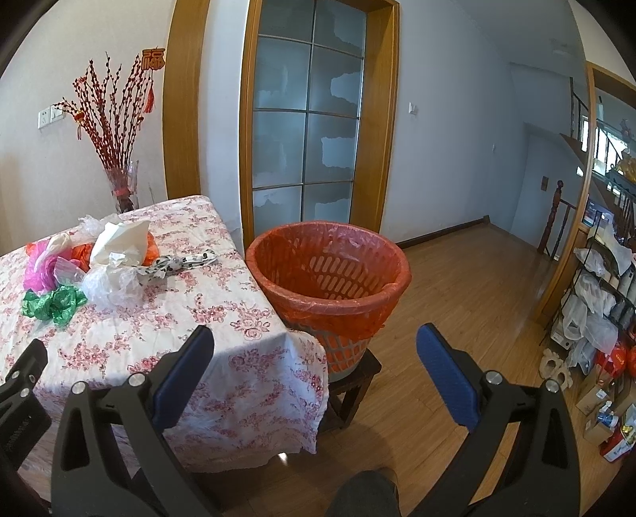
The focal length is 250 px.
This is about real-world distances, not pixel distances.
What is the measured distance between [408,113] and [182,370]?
6.238ft

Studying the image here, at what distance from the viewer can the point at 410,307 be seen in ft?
4.699

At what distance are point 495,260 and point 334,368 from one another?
2.522 metres

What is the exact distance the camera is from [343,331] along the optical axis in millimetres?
335

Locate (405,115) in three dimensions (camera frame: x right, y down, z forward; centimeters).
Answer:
(63.5, -103.6, 144.6)

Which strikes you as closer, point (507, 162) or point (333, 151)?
point (333, 151)

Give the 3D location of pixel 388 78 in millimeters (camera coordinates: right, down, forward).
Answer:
(478, -1203, 1242)

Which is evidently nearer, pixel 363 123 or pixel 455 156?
pixel 363 123

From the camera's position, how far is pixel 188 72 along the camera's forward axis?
0.693 meters

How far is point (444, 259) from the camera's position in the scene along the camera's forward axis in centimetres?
202.0

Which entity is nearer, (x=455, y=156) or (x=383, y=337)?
(x=383, y=337)

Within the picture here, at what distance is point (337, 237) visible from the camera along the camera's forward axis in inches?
21.16

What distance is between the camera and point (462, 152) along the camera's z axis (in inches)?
79.91

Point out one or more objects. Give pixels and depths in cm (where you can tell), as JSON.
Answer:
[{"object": "green foil bag", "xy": [54, 304]}, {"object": "orange bin", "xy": [330, 278], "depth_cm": 58.4}, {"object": "glass door", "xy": [306, 119]}]

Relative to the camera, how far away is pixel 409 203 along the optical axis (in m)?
1.901

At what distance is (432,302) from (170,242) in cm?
153.5

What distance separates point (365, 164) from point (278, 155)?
652 mm

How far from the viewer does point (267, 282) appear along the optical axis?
1.095ft
